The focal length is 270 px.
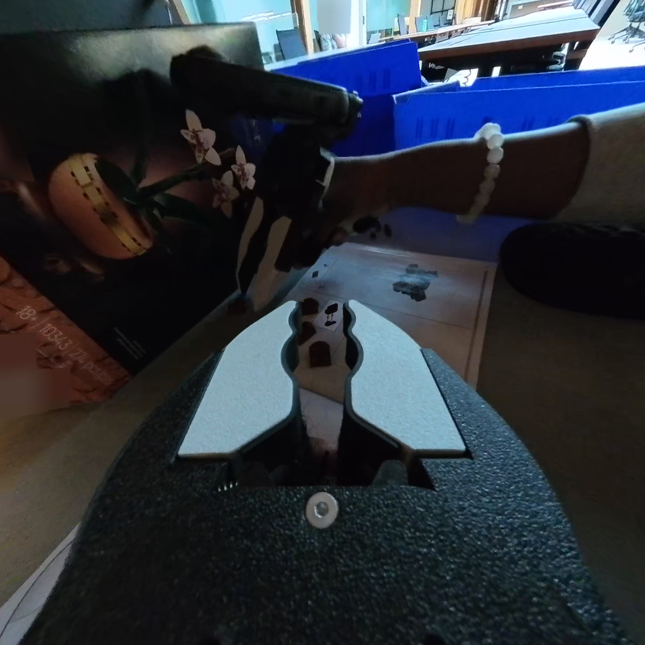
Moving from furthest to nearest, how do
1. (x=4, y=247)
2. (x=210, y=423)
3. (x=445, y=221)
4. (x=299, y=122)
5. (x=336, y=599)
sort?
(x=445, y=221), (x=299, y=122), (x=4, y=247), (x=210, y=423), (x=336, y=599)

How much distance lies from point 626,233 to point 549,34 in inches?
60.54

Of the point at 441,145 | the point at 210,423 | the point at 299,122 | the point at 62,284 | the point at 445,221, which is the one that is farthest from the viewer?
the point at 445,221

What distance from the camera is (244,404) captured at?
0.075m

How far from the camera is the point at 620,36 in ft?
12.814

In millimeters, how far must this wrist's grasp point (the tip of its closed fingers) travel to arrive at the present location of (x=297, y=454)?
89

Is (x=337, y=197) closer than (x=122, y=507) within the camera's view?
No

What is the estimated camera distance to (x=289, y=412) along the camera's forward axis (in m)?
0.072

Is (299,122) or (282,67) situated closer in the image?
(299,122)

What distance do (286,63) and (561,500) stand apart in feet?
2.165

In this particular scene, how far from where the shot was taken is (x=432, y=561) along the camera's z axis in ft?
0.142

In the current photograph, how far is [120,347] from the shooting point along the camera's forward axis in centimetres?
20.3

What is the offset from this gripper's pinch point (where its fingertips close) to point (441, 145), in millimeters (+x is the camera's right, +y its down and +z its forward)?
(95, -131, 71)

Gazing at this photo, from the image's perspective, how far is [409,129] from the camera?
0.405m

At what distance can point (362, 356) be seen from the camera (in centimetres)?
9.1

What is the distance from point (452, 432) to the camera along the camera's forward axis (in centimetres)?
6.7

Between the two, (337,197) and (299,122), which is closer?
(299,122)

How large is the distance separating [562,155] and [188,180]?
28.3cm

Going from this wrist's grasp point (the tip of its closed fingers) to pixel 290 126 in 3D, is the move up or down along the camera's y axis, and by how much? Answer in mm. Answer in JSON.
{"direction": "up", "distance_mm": 144}

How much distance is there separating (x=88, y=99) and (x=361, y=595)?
23.8 cm

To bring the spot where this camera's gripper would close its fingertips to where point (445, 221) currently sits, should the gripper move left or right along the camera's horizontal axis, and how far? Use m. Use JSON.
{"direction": "right", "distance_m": 0.154}

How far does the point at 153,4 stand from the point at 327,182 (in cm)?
26.1

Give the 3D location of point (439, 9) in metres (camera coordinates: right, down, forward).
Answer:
(2.115, -5.646, 4.888)

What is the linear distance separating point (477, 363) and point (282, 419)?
0.559ft

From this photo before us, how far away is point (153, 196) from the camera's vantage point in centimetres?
19.1

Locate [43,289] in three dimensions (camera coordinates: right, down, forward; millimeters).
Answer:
(-162, -19, 157)

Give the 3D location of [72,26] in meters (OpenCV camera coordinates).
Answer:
(-0.199, -0.235, 0.215)
